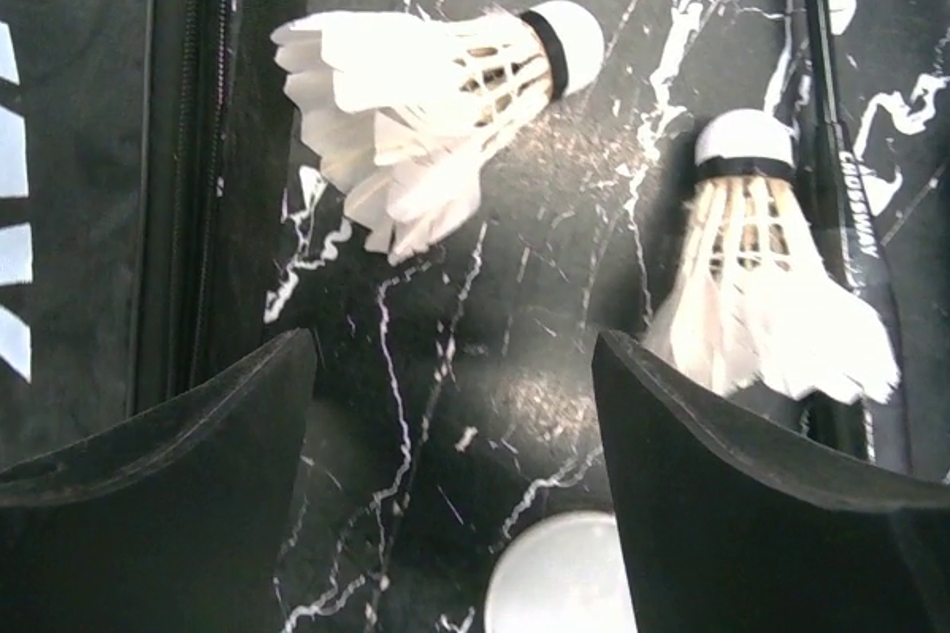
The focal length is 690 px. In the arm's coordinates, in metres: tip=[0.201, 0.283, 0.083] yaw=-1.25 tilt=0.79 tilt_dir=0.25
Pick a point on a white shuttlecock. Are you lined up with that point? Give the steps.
White shuttlecock: pixel (417, 92)
Where the gripper would land if lowered vertically: (440, 308)
Gap right in the image ≈ -0.007 m
Gap up in the image ≈ 0.058 m
Image right, in the arm's axes = (cos(yaw), sin(yaw)) = (cos(-1.25), sin(-1.25)) = (0.315, -0.949)
Image up, in the arm's axes = (-sin(yaw), cos(yaw)) = (0.949, 0.315)
Move = gap right * image right + gap up * image up = -0.007 * (0.315, -0.949) + 0.058 * (0.949, 0.315) = (0.053, 0.025) m
Goal = tip + move = (0.201, 0.283) + (0.053, 0.025) = (0.254, 0.308) m
Distance to move = sqrt(0.053^2 + 0.025^2) = 0.059 m
Lined up (within 0.02 m)? 0.059 >= 0.02, so no
